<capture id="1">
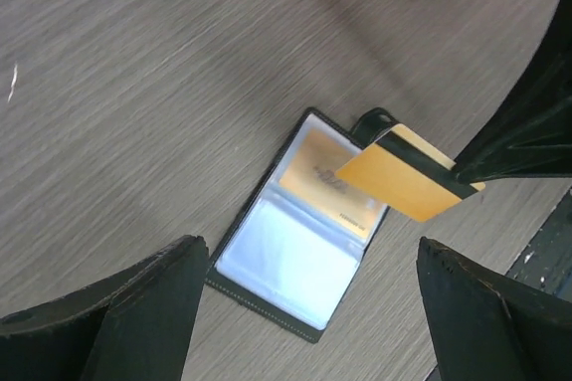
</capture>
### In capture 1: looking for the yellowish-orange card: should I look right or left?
right

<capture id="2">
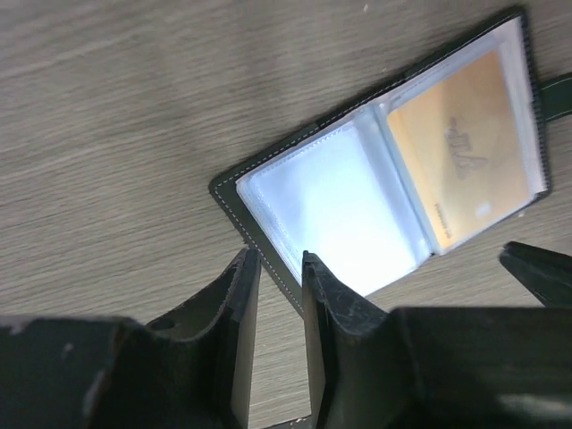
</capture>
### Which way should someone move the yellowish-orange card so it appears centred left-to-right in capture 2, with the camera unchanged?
left

